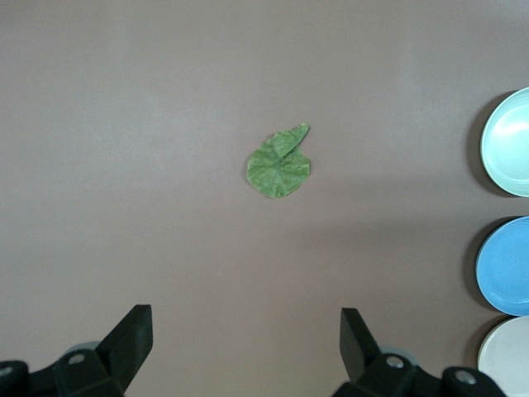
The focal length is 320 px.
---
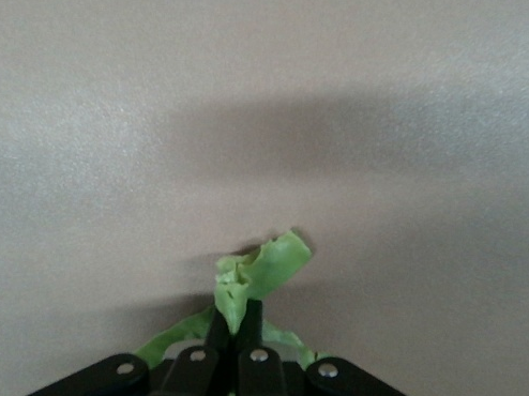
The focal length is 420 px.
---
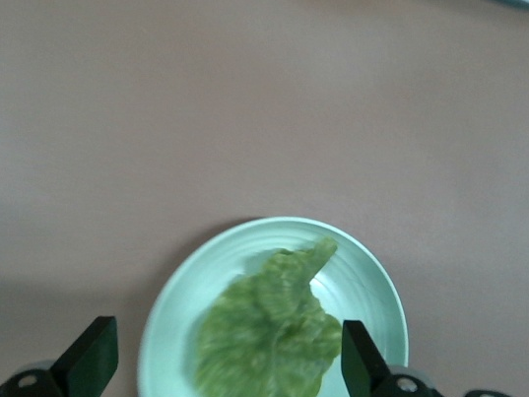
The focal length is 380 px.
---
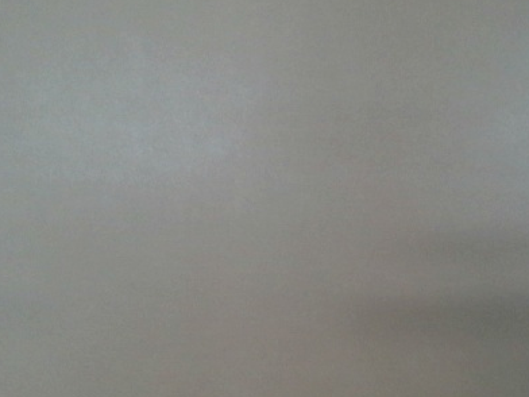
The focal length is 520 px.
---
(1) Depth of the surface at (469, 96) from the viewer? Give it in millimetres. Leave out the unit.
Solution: 587
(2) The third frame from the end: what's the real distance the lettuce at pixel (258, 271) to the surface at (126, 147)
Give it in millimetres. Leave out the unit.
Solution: 67
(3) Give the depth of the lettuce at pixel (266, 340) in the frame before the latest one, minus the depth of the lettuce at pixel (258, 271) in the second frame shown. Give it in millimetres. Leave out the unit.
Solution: 113
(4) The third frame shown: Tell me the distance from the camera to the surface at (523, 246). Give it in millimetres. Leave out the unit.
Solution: 364
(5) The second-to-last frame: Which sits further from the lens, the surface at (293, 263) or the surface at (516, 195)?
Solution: surface at (516, 195)
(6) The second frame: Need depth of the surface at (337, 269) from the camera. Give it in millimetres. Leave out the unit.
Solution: 159
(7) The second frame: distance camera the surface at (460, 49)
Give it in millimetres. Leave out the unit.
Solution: 152
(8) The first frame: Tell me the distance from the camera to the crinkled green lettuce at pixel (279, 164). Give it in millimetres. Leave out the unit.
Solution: 588
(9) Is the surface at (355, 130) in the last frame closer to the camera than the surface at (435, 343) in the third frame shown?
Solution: no
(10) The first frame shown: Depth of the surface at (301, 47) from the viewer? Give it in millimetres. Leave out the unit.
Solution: 574
